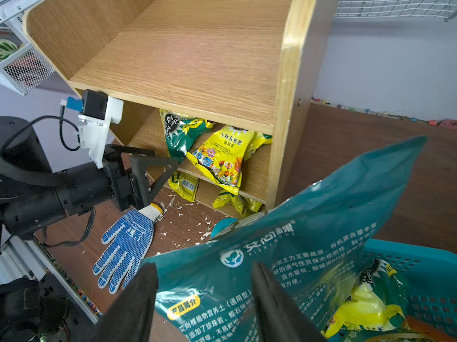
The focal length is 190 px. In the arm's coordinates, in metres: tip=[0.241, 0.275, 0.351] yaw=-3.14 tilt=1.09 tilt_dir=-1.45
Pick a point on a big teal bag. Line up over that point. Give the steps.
Big teal bag: pixel (198, 308)
Going straight down, the gripper lands at: (218, 287)
Offset right in the picture ≈ -0.016 m
Offset up in the picture ≈ -0.012 m
Picture right, in the arm's axes = (cos(yaw), sin(yaw)) = (cos(-3.14), sin(-3.14)) = (-1.000, -0.002)
Picture up, in the arm's axes = (-sin(yaw), cos(yaw)) = (0.002, -1.000)
Move = offset right × picture right + offset up × picture up = -0.016 × (-1.000, -0.002) + (-0.012) × (0.002, -1.000) = (0.016, 0.012) m
New position = tip + move = (0.241, 0.275) + (0.016, 0.012) = (0.257, 0.287) m
Length of the move = √(0.016² + 0.012²) = 0.02000 m
Already lined up (within 0.02 m)? 0.02000 ≥ 0.02, so no
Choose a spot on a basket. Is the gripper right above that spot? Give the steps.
Basket: pixel (425, 268)
Going straight down, the gripper lands at: (218, 287)
Offset right in the picture ≈ 0.272 m
Offset up in the picture ≈ 0.036 m
Picture right, in the arm's axes = (cos(yaw), sin(yaw)) = (cos(-3.14), sin(-3.14)) = (-1.000, -0.002)
Picture up, in the arm's axes = (-sin(yaw), cos(yaw)) = (0.002, -1.000)
Move = offset right × picture right + offset up × picture up = 0.272 × (-1.000, -0.002) + 0.036 × (0.002, -1.000) = (-0.272, -0.037) m
New position = tip + move = (0.241, 0.275) + (-0.272, -0.037) = (-0.031, 0.238) m
Length of the move = √((-0.272)² + (-0.037)²) = 0.275 m
Lined up (within 0.02 m)? 0.275 ≥ 0.02, so no
